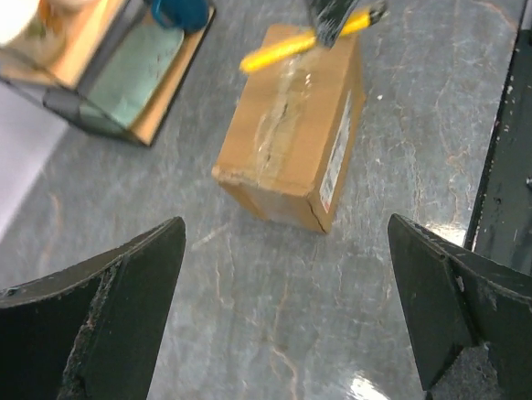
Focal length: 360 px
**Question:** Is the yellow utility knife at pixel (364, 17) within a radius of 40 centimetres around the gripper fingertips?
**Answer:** Yep.

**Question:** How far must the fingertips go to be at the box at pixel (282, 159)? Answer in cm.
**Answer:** 21.2 centimetres away.

